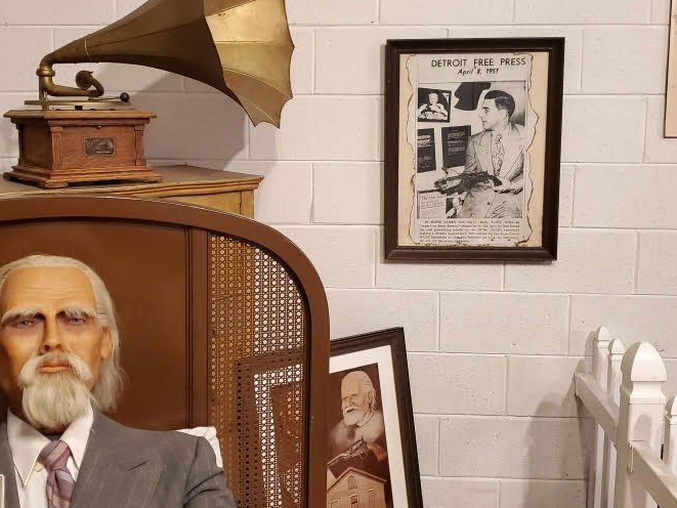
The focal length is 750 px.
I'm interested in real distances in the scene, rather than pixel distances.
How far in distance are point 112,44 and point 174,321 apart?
61 cm

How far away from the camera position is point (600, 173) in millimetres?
1921

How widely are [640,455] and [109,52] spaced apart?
138cm

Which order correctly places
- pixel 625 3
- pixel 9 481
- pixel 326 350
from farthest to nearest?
1. pixel 625 3
2. pixel 326 350
3. pixel 9 481

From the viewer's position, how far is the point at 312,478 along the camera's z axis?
1.41 m

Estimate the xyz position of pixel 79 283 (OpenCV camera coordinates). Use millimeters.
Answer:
(-405, 45, 1171)

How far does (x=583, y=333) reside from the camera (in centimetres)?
200

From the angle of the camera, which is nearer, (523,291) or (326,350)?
(326,350)

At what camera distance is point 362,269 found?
6.55ft

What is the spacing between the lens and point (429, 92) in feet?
6.21

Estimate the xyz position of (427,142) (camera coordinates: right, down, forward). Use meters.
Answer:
(0.23, -0.29, 1.92)

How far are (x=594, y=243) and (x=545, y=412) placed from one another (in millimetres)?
474

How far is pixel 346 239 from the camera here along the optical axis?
1.98 metres

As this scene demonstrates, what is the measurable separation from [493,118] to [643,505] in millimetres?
952

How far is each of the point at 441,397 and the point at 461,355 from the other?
0.42 ft

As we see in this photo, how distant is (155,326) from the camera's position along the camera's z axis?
132 cm

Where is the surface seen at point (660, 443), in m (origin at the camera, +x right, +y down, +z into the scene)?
(0.68, 0.40, 1.62)

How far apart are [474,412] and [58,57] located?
1.37 m

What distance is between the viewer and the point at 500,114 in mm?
1898

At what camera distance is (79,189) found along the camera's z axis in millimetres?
1391

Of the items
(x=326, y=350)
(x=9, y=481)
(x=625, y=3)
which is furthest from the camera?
(x=625, y=3)

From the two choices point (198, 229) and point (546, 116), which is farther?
point (546, 116)

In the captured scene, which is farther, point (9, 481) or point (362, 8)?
point (362, 8)
